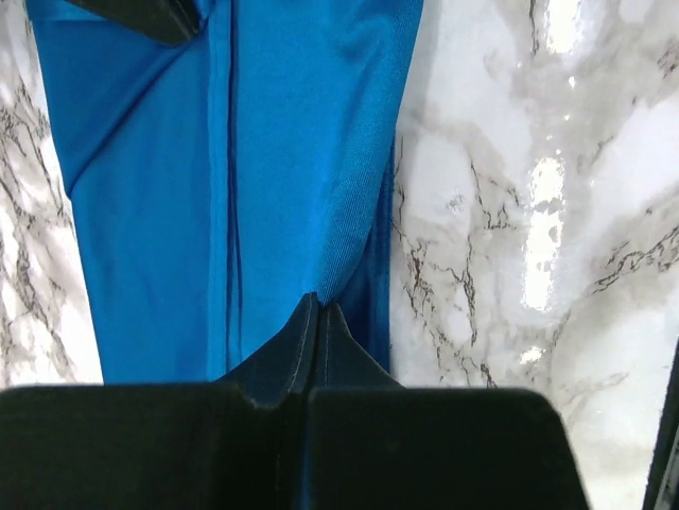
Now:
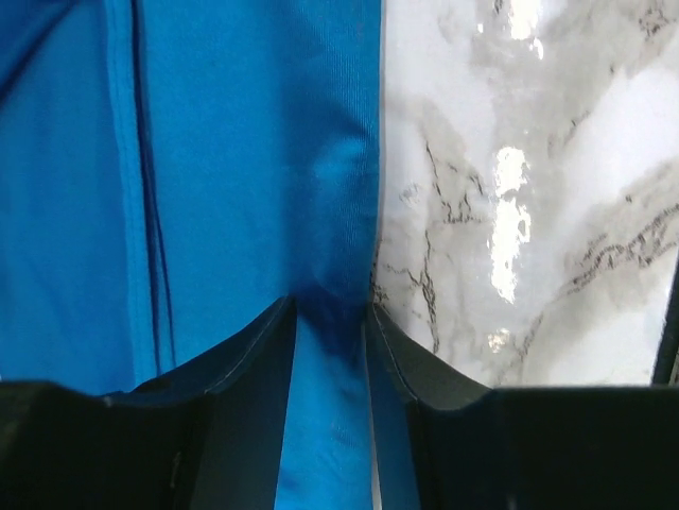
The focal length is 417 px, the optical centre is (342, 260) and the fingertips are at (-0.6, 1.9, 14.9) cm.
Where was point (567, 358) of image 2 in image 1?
[591, 351]
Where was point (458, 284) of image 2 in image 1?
[495, 282]
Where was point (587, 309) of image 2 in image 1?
[610, 308]
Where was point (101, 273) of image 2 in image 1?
[190, 266]
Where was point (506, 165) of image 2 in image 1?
[540, 180]
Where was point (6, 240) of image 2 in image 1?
[112, 239]
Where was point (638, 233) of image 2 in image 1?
[657, 241]
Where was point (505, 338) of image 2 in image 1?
[536, 331]
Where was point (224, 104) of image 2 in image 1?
[296, 129]
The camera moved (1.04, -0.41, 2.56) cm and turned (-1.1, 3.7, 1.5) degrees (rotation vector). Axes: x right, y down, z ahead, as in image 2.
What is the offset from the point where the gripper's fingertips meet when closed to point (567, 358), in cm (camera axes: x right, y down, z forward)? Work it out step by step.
In image 1: (591, 351)
Lens distortion: small
Without the rotation = (591, 351) rotated by (1.1, -3.7, -1.5) degrees = (557, 334)
Disparity in y = 334 - 358 = -24 px
Pixels from centre = 334 - 260 = 74 px
Depth = (focal length × move down - pixels from centre × move ahead) / disparity = (417 × (-0.41) - 74 × 2.56) / (-24) = (-170.97 - 189.44) / (-24) = -360.41 / (-24) = 15.0 cm
Right of the camera = (x - centre x) × depth / focal length = (567 - 342) × 15.0 / 417 = 8.1 cm
Down from the camera = (y - centre y) × depth / focal length = (358 - 260) × 15.0 / 417 = 3.5 cm
From the fingertips = (right, down, depth) - fingertips = (8.1, 3.5, 15.0) - (-0.6, 1.9, 14.9) = (8.7, 1.6, 0.1) cm
Between the fingers? no
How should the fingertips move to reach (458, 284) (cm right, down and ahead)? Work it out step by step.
In image 1: (495, 282)
Lens distortion: small
Without the rotation = (495, 282) rotated by (1.1, -3.7, -1.5) degrees = (465, 270)
Disparity in y = 270 - 284 = -14 px
Pixels from centre = 270 - 260 = 10 px
Depth = (focal length × move down - pixels from centre × move ahead) / disparity = (417 × (-0.41) - 10 × 2.56) / (-14) = (-170.97 - 25.6) / (-14) = -196.57 / (-14) = 14.0 cm
Right of the camera = (x - centre x) × depth / focal length = (458 - 342) × 14.0 / 417 = 3.9 cm
Down from the camera = (y - centre y) × depth / focal length = (284 - 260) × 14.0 / 417 = 0.8 cm
From the fingertips = (right, down, depth) - fingertips = (3.9, 0.8, 14.0) - (-0.6, 1.9, 14.9) = (4.5, -1.1, -0.9) cm
Between the fingers? maybe
